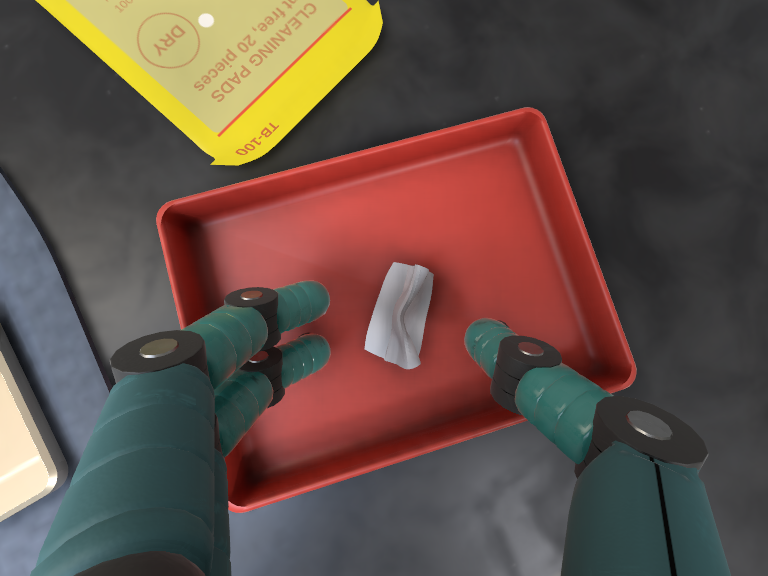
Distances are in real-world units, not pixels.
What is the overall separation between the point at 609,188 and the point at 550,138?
48 millimetres

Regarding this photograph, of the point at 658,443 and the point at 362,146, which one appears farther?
the point at 362,146

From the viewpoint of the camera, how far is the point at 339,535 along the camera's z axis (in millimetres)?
139

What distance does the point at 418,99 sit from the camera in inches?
6.38

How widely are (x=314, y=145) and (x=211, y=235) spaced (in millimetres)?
65

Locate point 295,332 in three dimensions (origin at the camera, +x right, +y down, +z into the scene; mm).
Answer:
(-40, 20, 145)

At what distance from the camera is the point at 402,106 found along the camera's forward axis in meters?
0.16

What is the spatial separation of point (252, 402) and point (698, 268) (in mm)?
207

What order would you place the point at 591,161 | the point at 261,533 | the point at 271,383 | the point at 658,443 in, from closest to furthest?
the point at 658,443
the point at 271,383
the point at 261,533
the point at 591,161

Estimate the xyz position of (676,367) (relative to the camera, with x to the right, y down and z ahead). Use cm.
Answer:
(13.8, 3.8, 15.2)

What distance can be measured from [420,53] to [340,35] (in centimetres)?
4.1

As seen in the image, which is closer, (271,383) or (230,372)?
(230,372)

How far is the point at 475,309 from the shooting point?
5.85 inches

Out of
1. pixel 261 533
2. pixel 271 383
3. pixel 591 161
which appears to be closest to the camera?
pixel 271 383

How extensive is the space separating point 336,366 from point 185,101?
0.15 metres

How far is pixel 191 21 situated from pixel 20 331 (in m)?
0.17

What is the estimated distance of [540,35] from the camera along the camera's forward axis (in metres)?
0.17

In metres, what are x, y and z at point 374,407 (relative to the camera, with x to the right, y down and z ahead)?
(-0.004, 0.053, 0.143)

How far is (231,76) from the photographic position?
0.16 metres

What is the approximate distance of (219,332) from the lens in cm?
8.2

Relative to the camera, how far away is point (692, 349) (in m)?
0.15

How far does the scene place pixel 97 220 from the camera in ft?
0.49

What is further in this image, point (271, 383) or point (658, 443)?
point (271, 383)
